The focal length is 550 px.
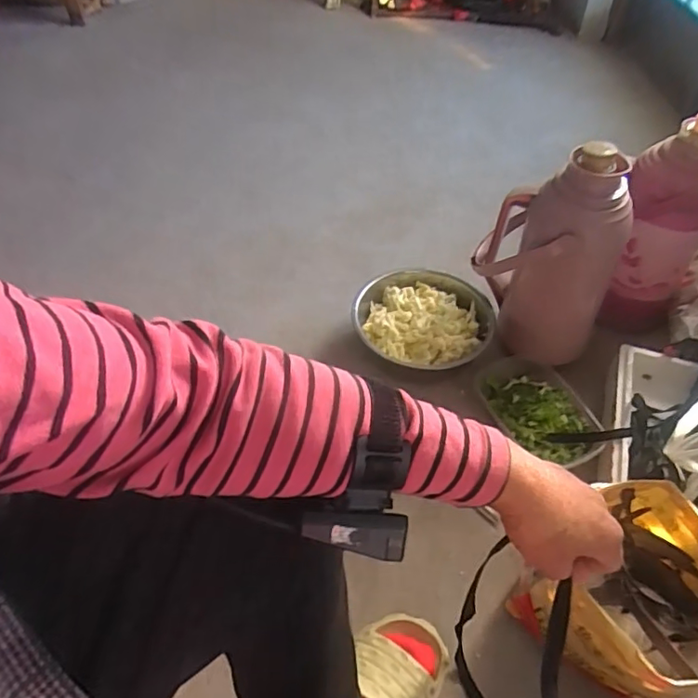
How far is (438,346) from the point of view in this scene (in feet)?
2.957

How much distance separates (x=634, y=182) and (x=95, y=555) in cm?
89.2

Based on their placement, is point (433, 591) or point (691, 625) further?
point (433, 591)

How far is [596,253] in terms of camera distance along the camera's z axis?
0.758 m

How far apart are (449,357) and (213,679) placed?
1.789ft

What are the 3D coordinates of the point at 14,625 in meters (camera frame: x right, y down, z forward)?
(-0.190, 0.157, 0.326)

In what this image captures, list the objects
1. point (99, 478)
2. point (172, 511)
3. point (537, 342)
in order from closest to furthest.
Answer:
point (99, 478) < point (172, 511) < point (537, 342)

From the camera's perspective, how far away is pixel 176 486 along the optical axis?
320 millimetres

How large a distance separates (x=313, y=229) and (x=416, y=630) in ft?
2.679

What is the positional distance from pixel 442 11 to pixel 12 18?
155.7cm

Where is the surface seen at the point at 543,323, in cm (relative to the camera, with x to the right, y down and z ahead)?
(30.5, -4.0, 84.5)

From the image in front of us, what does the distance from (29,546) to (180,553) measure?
89 mm

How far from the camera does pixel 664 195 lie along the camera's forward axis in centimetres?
80.5

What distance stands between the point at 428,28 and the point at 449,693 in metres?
2.088

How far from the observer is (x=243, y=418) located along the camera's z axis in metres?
0.315

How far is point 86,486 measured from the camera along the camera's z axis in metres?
0.303

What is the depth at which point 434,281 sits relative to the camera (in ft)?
3.284

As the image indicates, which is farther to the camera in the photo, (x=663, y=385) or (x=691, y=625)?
(x=663, y=385)

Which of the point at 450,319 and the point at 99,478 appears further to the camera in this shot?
the point at 450,319

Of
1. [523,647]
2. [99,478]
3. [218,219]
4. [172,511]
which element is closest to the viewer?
[99,478]

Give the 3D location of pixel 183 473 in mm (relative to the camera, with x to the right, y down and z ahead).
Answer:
(-93, 70, 315)

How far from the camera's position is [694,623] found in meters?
0.555

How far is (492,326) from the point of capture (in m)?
0.921
